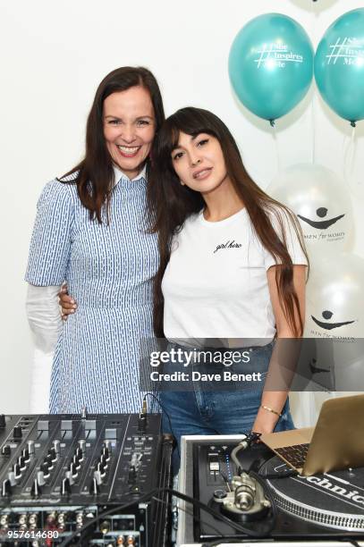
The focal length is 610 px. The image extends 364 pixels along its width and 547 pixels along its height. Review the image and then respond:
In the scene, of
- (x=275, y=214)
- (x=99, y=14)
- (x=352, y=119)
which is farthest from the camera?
(x=99, y=14)

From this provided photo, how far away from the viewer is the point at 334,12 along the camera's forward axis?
8.86 ft

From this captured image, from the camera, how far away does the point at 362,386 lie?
7.04 feet

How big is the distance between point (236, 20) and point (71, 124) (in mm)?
867

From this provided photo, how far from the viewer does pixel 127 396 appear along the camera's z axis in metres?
1.68

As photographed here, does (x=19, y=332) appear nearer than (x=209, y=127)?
No

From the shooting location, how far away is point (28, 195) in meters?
2.80

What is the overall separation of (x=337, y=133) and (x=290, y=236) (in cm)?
133

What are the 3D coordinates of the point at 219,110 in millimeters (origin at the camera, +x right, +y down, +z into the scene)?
(169, -733, 2758)

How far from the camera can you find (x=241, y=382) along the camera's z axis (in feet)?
5.28

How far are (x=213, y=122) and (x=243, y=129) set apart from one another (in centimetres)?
109

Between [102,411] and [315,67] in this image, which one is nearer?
[102,411]

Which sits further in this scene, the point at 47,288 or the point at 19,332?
the point at 19,332

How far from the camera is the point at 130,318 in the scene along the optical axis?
1.70 m

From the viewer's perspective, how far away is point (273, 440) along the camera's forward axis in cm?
111

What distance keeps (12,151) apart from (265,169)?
1149mm

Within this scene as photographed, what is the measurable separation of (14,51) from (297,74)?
4.27ft

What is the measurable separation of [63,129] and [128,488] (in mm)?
2155

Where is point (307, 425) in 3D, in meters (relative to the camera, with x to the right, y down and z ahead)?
(0.54, 0.66, 2.66)

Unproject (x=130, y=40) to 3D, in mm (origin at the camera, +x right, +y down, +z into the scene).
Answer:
(-230, -1032, 2719)

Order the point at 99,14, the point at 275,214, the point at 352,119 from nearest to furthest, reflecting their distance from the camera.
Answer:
the point at 275,214 → the point at 352,119 → the point at 99,14

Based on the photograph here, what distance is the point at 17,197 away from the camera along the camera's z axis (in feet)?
9.16

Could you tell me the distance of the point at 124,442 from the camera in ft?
3.55
